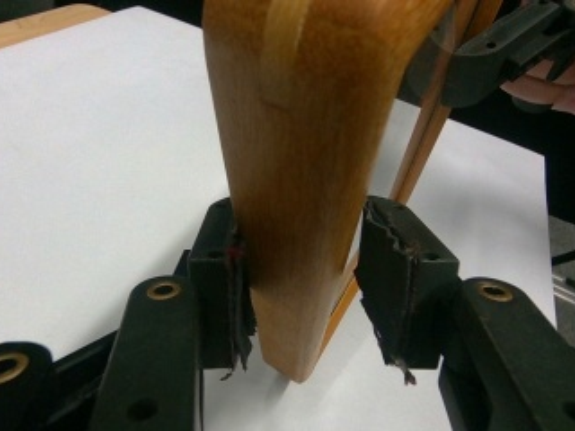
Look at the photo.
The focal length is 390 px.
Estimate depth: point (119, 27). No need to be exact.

about 43 cm

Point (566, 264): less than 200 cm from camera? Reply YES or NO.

YES

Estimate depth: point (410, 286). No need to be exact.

about 7 cm

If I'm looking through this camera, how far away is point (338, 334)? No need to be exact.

about 21 cm

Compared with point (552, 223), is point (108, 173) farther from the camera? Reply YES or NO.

NO

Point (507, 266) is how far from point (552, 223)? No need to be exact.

about 144 cm

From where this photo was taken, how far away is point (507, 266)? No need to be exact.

about 28 cm

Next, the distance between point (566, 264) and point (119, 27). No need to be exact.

about 152 cm

